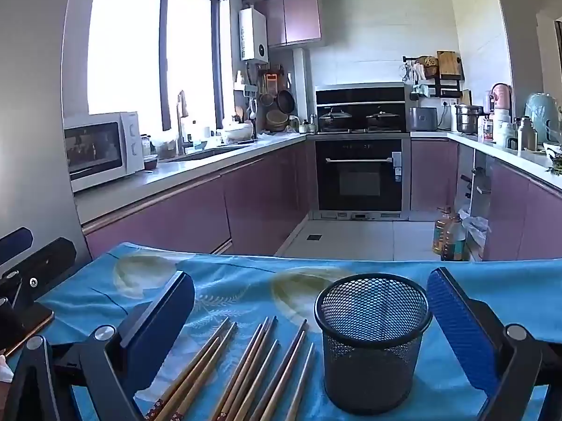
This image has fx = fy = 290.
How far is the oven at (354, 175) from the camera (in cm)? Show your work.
Real size ≈ 85.6 cm
Endpoints: (317, 174), (409, 177)
Size in pixels = √((409 - 317)² + (177 - 174)²) = 92 px
Distance from the camera = focal length · real size / size in pixels = 290 · 85.6 / 92 = 269.8 cm
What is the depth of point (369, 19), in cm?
269.3
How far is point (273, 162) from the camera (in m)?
1.99
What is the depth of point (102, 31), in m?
1.17
